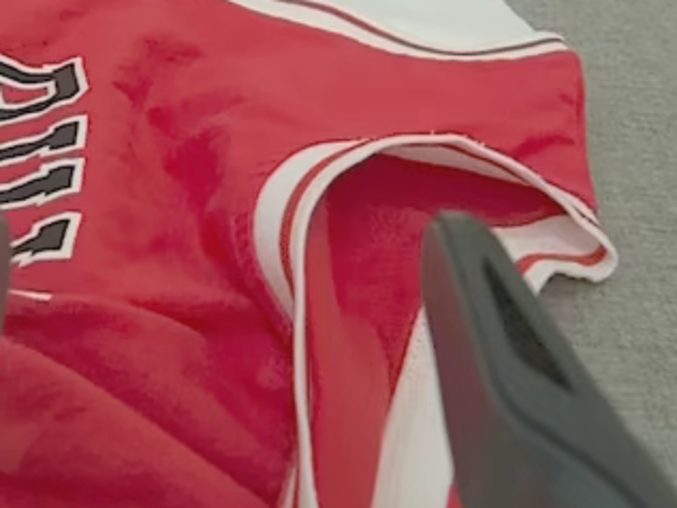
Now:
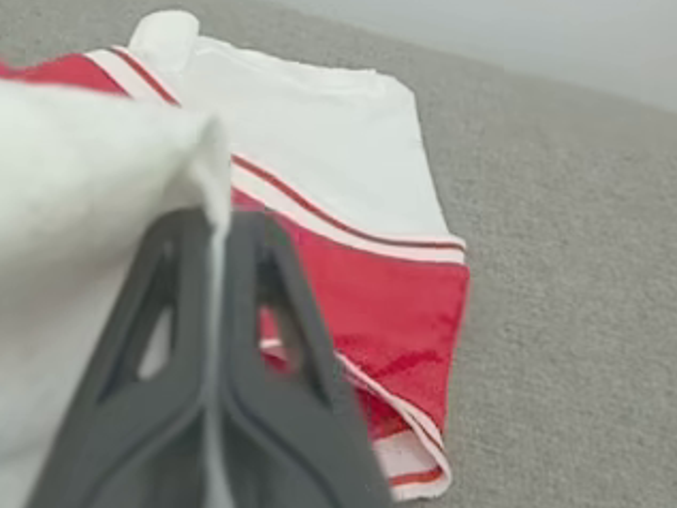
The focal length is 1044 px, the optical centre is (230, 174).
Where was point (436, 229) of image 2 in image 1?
[525, 34]
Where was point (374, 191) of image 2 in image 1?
[445, 16]
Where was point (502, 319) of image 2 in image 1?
[625, 111]
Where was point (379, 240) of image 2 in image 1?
[464, 53]
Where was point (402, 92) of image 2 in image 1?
out of view
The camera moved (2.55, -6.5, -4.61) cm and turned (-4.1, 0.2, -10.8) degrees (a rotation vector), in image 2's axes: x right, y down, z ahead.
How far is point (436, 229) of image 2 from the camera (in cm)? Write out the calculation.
Same point in image 1: (525, 34)
Lens distortion: small
Corrected for the turn = (525, 34) rotated by (4.1, -0.2, 10.8) degrees = (552, 16)
Shift in y = 16 - 229 = -213 px
Pixels from centre = 16 - 174 = -158 px
Depth = (focal length · move down - pixels from centre · move ahead) / shift = (1044 · (-6.5) - (-158) · (-4.61)) / (-213) = (-6786 - 728.38) / (-213) = -7514.38 / (-213) = 35.3 cm
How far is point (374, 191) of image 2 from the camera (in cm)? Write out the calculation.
Same point in image 1: (445, 16)
Lens distortion: small
Corrected for the turn = (445, 16) rotated by (4.1, -0.2, 10.8) degrees = (477, -17)
Shift in y = -17 - 191 = -208 px
Pixels from centre = -17 - 174 = -191 px
Depth = (focal length · move down - pixels from centre · move ahead) / shift = (1044 · (-6.5) - (-191) · (-4.61)) / (-208) = (-6786 - 880.51) / (-208) = -7666.51 / (-208) = 36.9 cm
